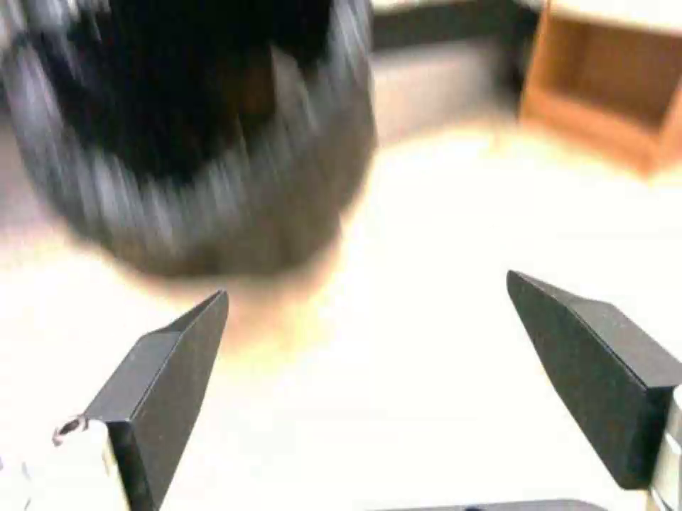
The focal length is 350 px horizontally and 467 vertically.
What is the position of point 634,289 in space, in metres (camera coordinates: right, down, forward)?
(0.516, 0.049, 0.609)

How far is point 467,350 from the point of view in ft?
1.685

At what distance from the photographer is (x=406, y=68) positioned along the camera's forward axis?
0.927m

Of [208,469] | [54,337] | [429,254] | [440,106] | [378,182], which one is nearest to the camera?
[208,469]

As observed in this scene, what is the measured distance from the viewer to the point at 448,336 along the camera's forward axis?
0.532 meters

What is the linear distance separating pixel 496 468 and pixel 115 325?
55.4cm

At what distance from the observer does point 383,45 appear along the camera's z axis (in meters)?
0.862

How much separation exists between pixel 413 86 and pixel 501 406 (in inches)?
28.10

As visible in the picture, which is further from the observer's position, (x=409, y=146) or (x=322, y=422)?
(x=409, y=146)

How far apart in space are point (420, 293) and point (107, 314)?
1.671ft

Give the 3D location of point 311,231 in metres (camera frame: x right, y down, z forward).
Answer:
(-0.022, -0.011, 0.259)

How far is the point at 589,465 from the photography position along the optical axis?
40.2cm

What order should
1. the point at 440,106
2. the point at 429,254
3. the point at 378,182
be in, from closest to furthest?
the point at 429,254, the point at 378,182, the point at 440,106

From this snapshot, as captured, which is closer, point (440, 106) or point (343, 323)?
point (343, 323)

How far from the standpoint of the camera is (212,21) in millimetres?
327

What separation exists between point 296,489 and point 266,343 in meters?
0.174

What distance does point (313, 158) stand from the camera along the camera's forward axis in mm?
229

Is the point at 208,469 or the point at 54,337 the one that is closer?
the point at 208,469

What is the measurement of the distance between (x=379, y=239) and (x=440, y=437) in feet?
1.096

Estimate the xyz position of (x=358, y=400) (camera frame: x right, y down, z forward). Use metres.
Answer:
(0.022, 0.145, 0.454)

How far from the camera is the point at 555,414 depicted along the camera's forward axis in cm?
44.6

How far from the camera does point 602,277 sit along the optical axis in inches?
24.85

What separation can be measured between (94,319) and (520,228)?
795mm
